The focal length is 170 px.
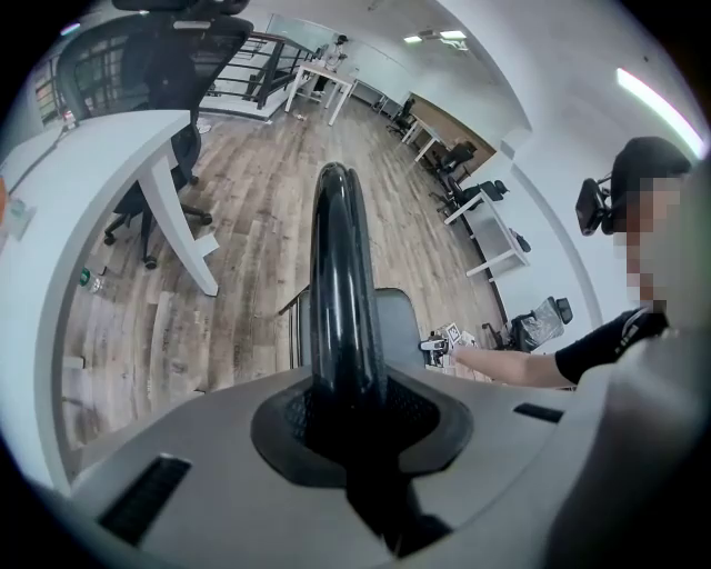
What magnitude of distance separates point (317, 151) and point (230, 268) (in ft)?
5.160

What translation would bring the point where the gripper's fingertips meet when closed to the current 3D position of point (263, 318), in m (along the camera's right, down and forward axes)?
(-0.460, 0.137, 0.645)

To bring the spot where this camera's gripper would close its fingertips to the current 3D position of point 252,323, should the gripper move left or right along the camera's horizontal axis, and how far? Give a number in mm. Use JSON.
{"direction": "left", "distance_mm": 502}

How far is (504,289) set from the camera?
7.169 feet

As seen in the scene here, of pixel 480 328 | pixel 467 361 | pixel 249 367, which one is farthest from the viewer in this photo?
pixel 480 328

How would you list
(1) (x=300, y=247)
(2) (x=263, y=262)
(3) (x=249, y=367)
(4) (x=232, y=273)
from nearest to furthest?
1. (3) (x=249, y=367)
2. (4) (x=232, y=273)
3. (2) (x=263, y=262)
4. (1) (x=300, y=247)

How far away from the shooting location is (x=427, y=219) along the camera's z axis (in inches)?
82.05

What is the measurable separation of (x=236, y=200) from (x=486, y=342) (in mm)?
2799

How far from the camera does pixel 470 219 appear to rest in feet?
9.149

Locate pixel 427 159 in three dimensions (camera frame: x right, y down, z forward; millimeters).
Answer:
(1901, -3211, 3709)

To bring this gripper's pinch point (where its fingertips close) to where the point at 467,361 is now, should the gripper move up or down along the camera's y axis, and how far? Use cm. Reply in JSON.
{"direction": "down", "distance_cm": 24.7}

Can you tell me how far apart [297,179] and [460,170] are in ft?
11.610

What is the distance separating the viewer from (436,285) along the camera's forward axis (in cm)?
156.3

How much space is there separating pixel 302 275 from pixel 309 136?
1.860 meters

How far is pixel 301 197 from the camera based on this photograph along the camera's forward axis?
1175 millimetres

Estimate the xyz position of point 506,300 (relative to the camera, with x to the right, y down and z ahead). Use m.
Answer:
(2.411, 0.336, 2.153)

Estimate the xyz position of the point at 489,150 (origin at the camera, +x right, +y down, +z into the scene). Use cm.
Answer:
(263.2, -255.2, 227.4)

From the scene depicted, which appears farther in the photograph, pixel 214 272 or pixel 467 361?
pixel 214 272

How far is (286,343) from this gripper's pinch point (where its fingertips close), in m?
0.784

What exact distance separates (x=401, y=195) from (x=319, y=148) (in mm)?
1159

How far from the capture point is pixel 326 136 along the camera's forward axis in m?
1.811

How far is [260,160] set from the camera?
1.123 meters

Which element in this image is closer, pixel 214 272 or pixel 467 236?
pixel 214 272

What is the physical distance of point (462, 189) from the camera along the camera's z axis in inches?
111.02

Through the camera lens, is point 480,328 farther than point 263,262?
Yes

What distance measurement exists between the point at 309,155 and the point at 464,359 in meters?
2.027

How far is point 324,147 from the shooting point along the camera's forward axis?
65.34 inches
